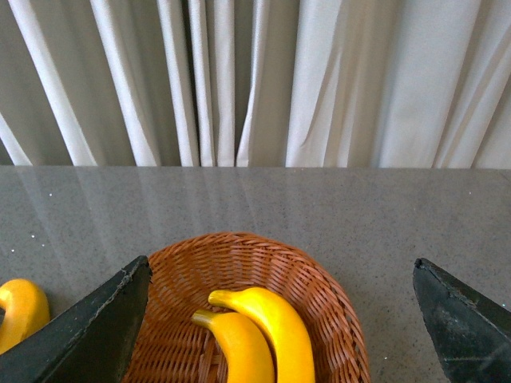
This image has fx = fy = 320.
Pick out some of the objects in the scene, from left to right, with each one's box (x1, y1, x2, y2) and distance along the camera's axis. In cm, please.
- white curtain: [0, 0, 511, 168], 55.8 cm
- yellow banana: [0, 279, 50, 354], 32.5 cm
- brown wicker basket: [123, 232, 370, 383], 31.1 cm
- yellow banana: [192, 310, 275, 383], 26.6 cm
- yellow banana: [208, 287, 315, 383], 28.3 cm

